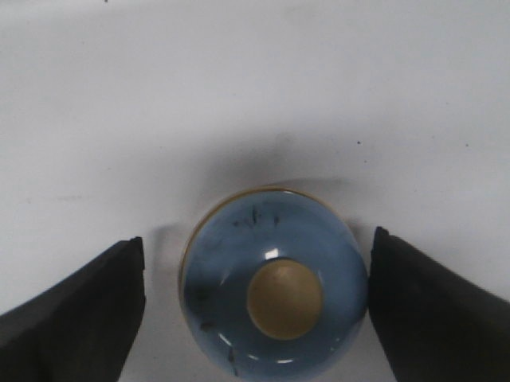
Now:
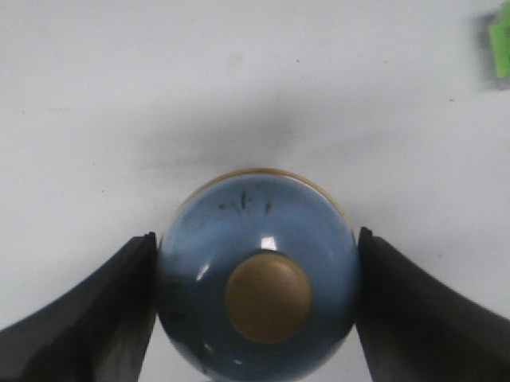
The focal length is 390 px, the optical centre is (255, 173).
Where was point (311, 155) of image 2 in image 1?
hidden
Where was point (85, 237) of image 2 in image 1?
hidden
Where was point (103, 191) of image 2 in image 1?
hidden
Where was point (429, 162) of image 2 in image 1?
out of view
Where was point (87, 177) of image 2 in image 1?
hidden
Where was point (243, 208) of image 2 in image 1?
moved
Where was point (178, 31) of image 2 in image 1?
[227, 101]
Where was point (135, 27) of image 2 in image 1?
[178, 96]
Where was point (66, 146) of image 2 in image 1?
[85, 236]
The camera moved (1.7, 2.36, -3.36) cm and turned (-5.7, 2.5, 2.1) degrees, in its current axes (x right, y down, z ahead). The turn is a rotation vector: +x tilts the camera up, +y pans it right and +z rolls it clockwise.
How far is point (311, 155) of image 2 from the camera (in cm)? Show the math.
Match in image 1: hidden, so can't triangulate
Depth ~ 18.9 cm
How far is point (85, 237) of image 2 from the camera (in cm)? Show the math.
Match in image 1: hidden, so can't triangulate
Depth ~ 18.0 cm
